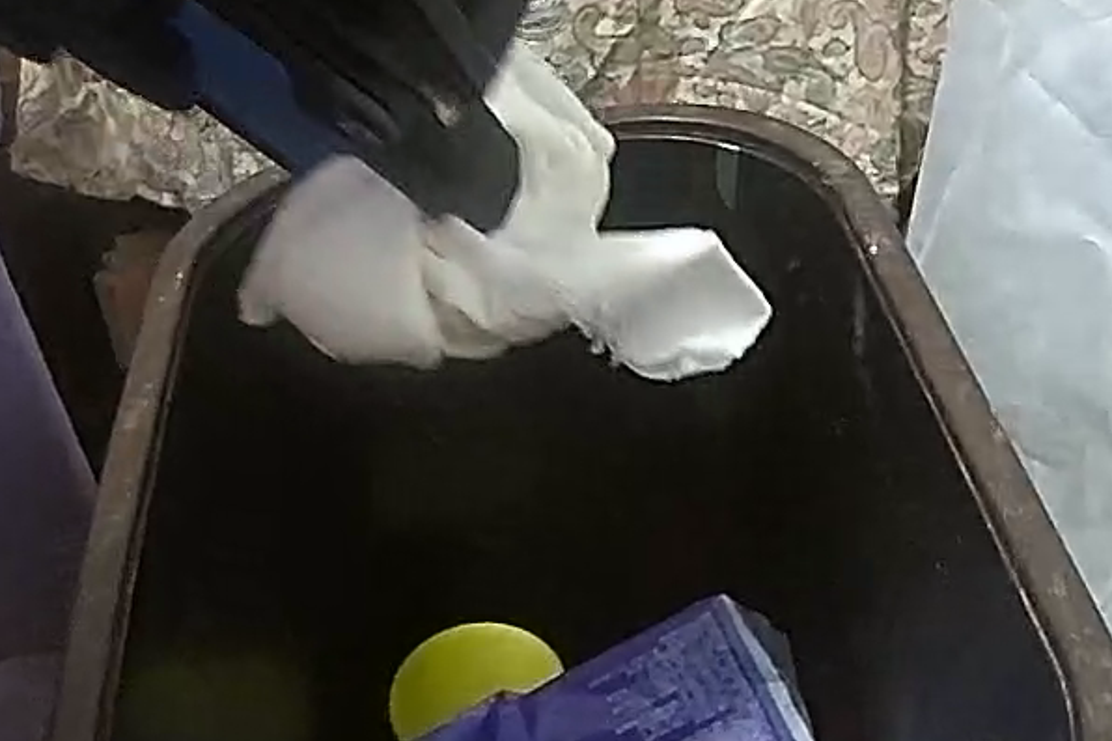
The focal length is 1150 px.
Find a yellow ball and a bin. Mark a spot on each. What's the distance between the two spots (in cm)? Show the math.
Yellow ball: pixel (472, 676), depth ≈ 43.8 cm
Bin: pixel (1042, 564), depth ≈ 23.1 cm
Gap across the image ≈ 16.9 cm
Depth gap = 43.8 − 23.1 = 20.7 cm
Straight-line distance = √(gap across the image² + depth gap²) = √(16.9² + 20.7²) = 26.7 cm
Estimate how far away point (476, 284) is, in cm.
18.4
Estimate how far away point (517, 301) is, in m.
0.18
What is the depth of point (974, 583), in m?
0.25
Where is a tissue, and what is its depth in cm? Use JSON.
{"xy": [510, 284], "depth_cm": 18.3}
